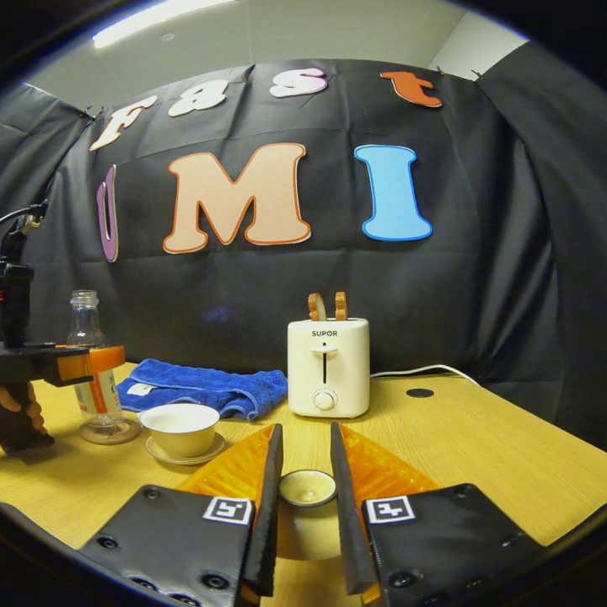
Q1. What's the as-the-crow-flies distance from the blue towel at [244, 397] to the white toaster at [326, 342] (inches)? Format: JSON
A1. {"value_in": 6.8}

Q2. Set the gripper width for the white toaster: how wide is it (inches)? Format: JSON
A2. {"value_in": 4.9}

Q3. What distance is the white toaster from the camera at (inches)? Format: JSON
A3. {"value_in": 15.1}

